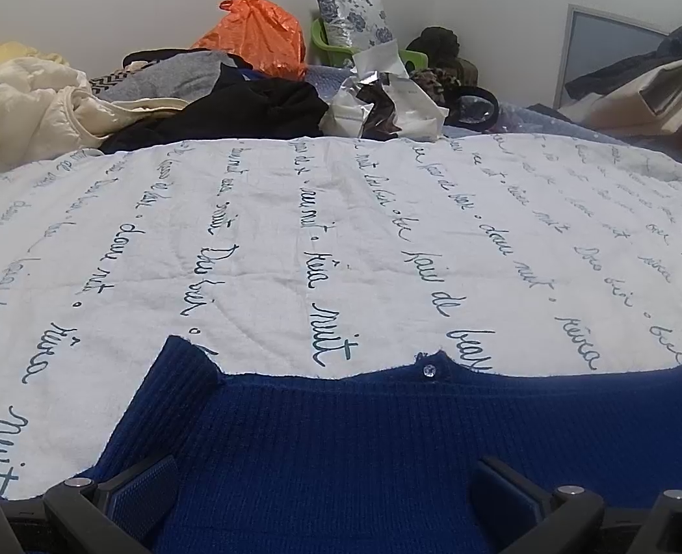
<question>Depth order question: does the spot at (565,441) come after the orange bag at (260,36) going away from the camera?
a: Yes
b: No</question>
<answer>b</answer>
<question>Check whether the white bedspread at (266,237) lies at a greater depth than the dark blue knitted garment at (364,439).
a: Yes
b: No</question>
<answer>a</answer>
<question>Guess how far the small shiny button at (427,370) is from the lens.
a: 73 centimeters
b: 19 centimeters
c: 46 centimeters
d: 29 centimeters</question>
<answer>b</answer>
<question>How far into the scene is the spot at (556,516), counting from the camera?
a: 5 centimeters
b: 8 centimeters
c: 2 centimeters
d: 3 centimeters</question>
<answer>b</answer>
